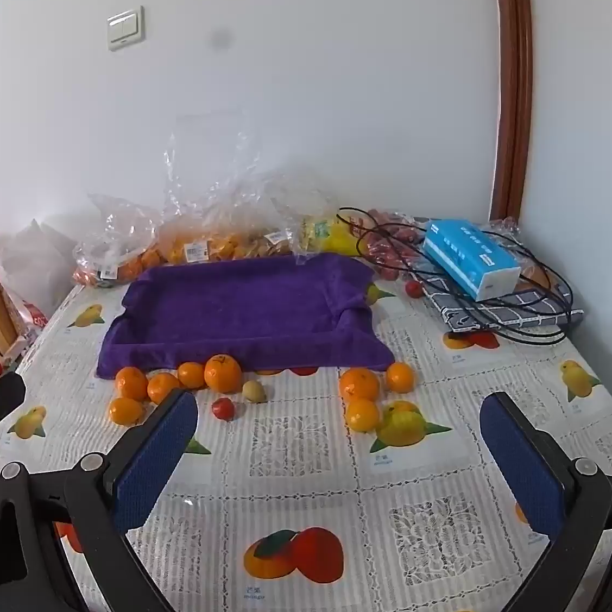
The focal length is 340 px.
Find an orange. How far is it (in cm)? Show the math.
Position in the image: (358, 384)
Edges: (338, 385), (379, 383)
Apparent size = √((379 − 338)² + (385 − 383)²) = 41 px
Actual size ≈ 4.2 cm
Depth = focal length × actual size ÷ apparent size = 340 × 4.2 ÷ 41 = 34.8 cm
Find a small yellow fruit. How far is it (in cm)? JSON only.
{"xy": [252, 391], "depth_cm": 34.1}
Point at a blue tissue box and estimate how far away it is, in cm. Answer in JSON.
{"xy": [475, 262], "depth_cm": 45.0}
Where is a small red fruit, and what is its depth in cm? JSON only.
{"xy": [222, 408], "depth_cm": 32.0}
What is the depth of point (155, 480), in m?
0.074
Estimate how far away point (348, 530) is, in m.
0.230
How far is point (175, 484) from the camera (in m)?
0.255
